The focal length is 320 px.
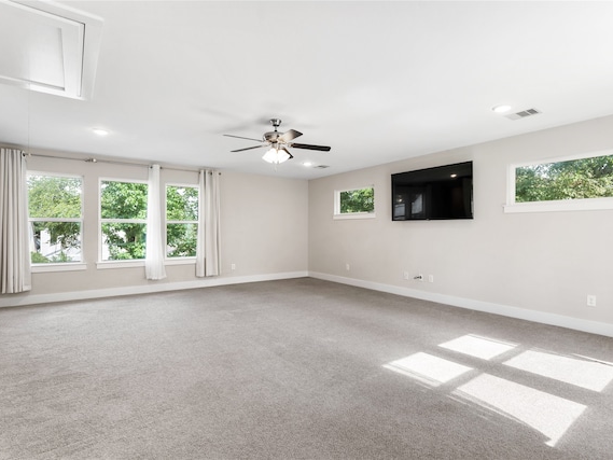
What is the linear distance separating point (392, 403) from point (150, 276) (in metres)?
5.39

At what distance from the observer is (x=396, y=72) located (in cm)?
268

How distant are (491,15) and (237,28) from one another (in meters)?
1.62

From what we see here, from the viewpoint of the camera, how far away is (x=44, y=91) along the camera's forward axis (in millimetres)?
3056

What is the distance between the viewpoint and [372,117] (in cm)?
377

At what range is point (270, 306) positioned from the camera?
5.13 meters

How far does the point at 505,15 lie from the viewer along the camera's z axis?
1949 mm

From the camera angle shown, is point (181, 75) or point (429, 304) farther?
point (429, 304)

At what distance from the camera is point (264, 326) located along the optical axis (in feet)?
13.3

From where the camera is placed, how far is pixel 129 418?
2.09 meters

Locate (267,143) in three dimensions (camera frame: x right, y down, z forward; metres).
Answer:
(-0.51, -1.13, 4.19)

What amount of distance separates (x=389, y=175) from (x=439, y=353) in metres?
3.92

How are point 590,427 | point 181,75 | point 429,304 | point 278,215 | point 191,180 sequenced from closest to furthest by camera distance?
point 590,427, point 181,75, point 429,304, point 191,180, point 278,215

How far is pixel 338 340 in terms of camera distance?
3.52m

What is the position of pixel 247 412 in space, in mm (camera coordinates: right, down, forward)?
(-398, 1230, 2154)

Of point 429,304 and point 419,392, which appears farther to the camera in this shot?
point 429,304

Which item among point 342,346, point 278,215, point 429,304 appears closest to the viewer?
point 342,346

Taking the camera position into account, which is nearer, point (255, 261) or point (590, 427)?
point (590, 427)

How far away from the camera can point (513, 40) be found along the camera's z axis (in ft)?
7.20

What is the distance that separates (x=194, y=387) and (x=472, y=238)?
435 centimetres

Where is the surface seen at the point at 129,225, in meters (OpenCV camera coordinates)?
(-3.41, -0.08, 6.22)

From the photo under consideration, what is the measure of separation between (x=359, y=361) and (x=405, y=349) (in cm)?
60

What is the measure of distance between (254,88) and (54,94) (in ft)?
6.45
